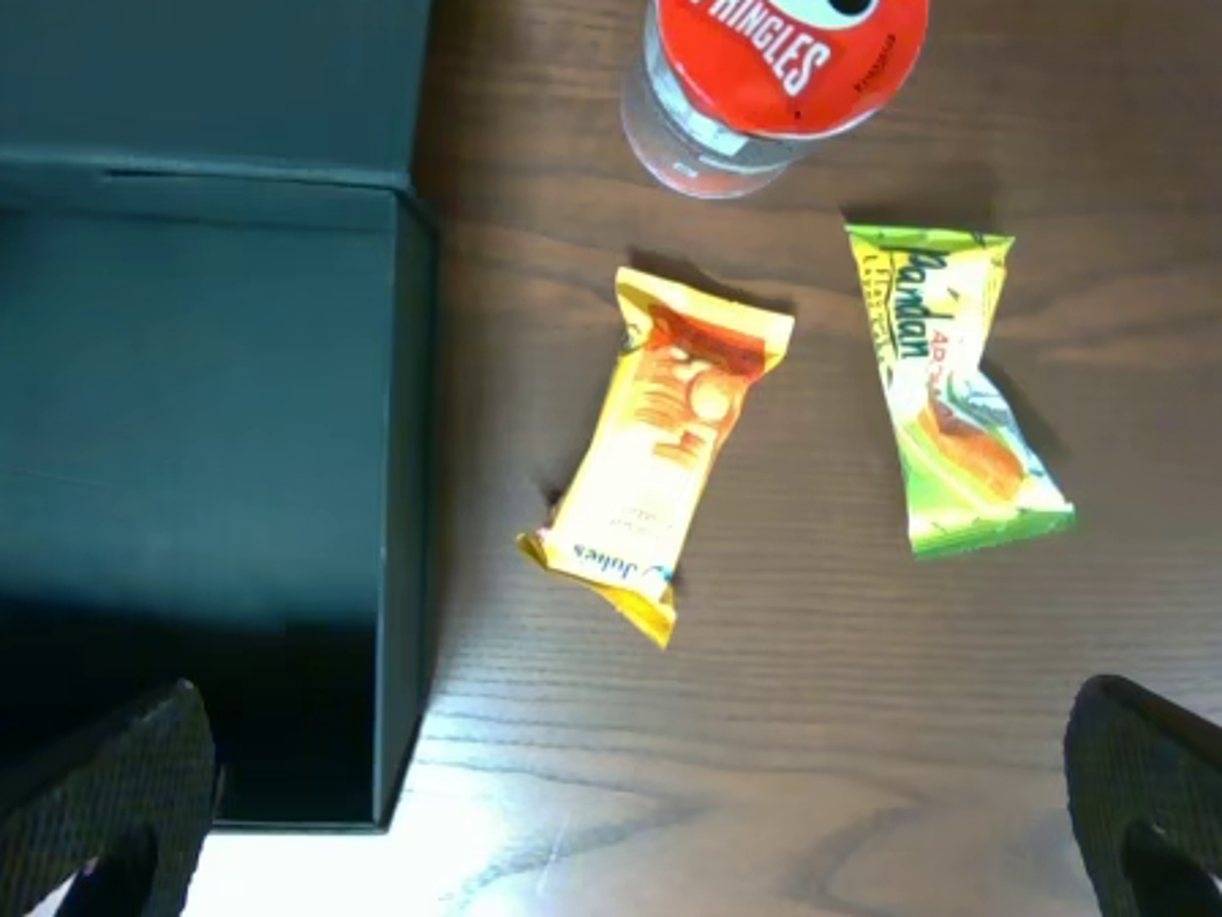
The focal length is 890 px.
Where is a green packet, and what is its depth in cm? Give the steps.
Pixel: (981, 493)
Edge pixels: (931, 229), (995, 544)
Span in the image = sqrt((995 - 931)^2 + (544 - 229)^2) = 321 px
Physical span ≈ 11.5 cm
Depth = focal length * physical span / span in the image = 890 * 11.5 / 321 = 31.9 cm
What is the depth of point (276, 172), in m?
0.230
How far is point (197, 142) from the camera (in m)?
0.229
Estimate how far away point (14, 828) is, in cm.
6.6
